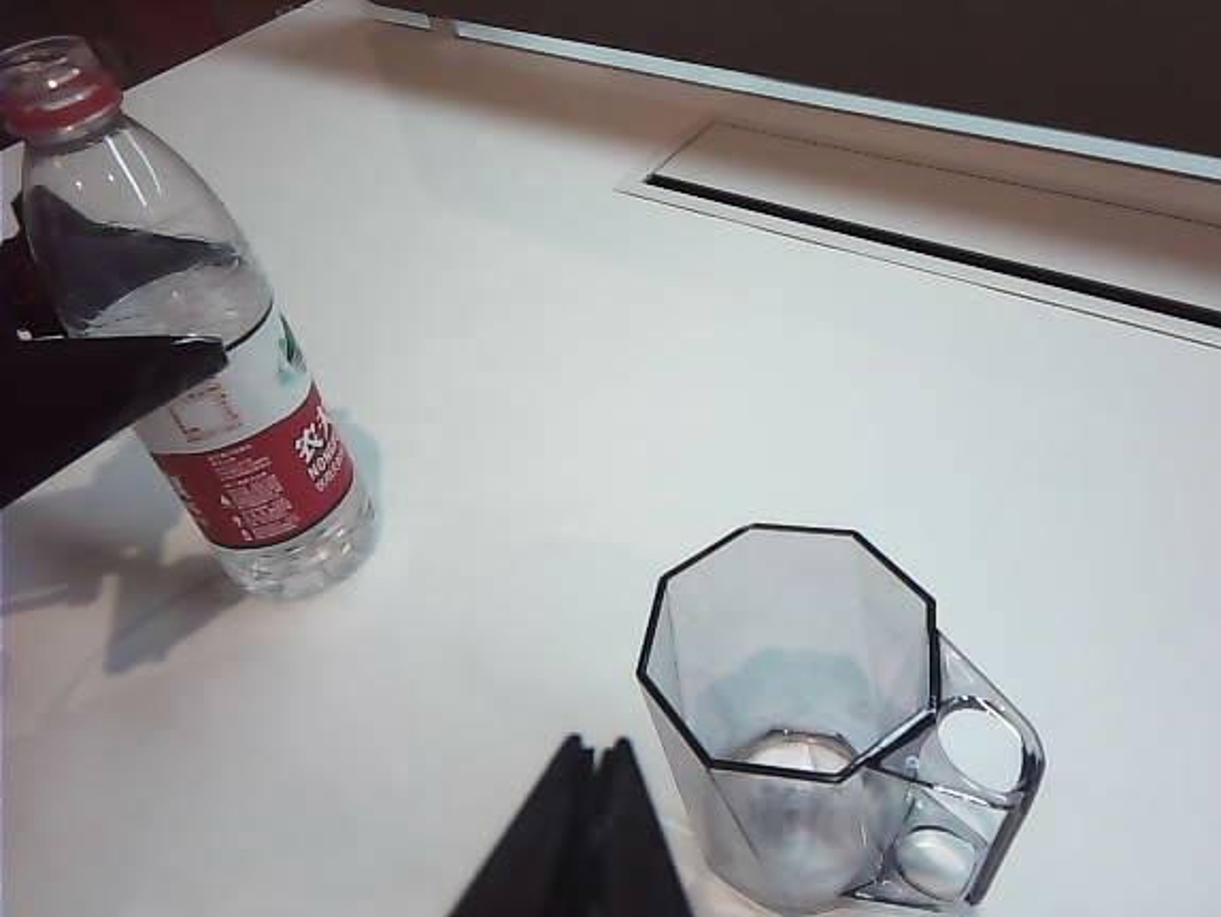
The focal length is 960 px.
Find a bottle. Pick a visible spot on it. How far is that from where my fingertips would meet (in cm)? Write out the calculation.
Where the fingertips would meet: at (602, 780), depth ~ 9.6 cm
Bottle: at (135, 245), depth ~ 30.2 cm
Ahead = object depth - fingertip depth = 30.2 - 9.6 = 20.6 cm
Right of the fingertips ~ -16.4 cm
Down from the fingertips ~ -8.6 cm
Total distance = sqrt(ahead**2 + right**2 + down**2) = sqrt(20.6**2 + (-16.4)**2 + (-8.6)**2) = 27.7 cm
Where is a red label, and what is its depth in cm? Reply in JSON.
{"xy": [258, 490], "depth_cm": 36.2}
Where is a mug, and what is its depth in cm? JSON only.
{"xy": [839, 713], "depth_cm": 33.2}
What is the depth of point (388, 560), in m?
0.421
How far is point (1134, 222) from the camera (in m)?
0.561
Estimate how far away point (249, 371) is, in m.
0.337
